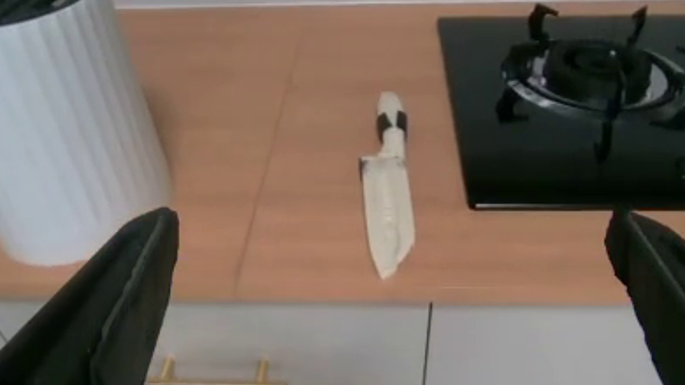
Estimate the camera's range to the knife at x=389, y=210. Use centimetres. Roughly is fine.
50 cm
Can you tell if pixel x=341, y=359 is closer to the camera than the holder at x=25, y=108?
No
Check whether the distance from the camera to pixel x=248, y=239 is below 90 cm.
Yes
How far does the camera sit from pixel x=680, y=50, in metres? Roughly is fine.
0.69 m
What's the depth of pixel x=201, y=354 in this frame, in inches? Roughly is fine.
21 in
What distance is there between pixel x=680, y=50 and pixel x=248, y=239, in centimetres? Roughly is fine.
57 cm
